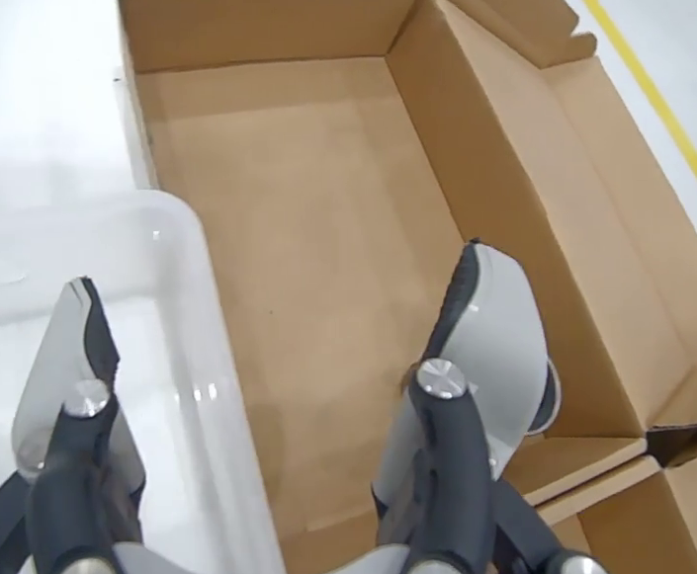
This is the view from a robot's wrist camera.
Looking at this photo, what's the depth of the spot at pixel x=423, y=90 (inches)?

Looks like 14.0 inches.

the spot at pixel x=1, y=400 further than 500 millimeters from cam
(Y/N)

N.

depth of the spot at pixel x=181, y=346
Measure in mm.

Somewhere near 249 millimeters.

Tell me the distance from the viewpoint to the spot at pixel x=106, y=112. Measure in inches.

Close to 11.4 inches.

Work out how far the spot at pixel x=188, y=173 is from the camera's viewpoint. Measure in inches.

The spot at pixel x=188, y=173 sits about 11.5 inches away.

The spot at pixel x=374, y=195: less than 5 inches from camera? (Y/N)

N.

